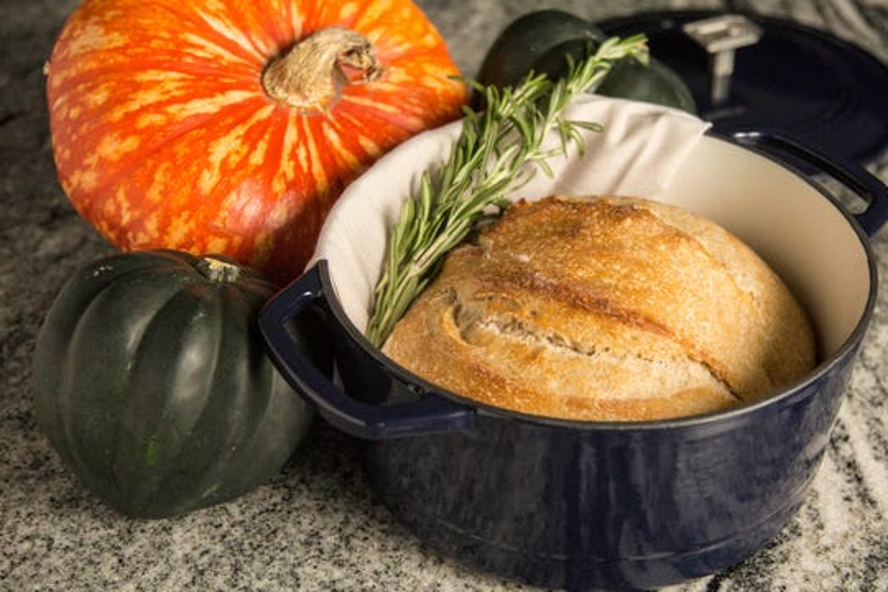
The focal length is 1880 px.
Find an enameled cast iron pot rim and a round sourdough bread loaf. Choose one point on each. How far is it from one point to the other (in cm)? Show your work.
Enameled cast iron pot rim: pixel (467, 410), depth: about 76.7 cm
Round sourdough bread loaf: pixel (604, 316), depth: about 84.0 cm
Gap across the image: about 7.0 cm
Depth gap = 84.0 - 76.7 = 7.3 cm
Distance = sqrt(gap across the image^2 + depth gap^2) = sqrt(7.0^2 + 7.3^2) = 10.1 cm
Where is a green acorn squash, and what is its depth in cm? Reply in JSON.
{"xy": [165, 382], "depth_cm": 83.4}
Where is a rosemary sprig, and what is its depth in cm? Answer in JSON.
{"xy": [484, 173], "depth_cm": 94.5}
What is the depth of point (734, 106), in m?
1.167
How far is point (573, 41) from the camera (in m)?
1.036
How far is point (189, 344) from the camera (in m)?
0.839
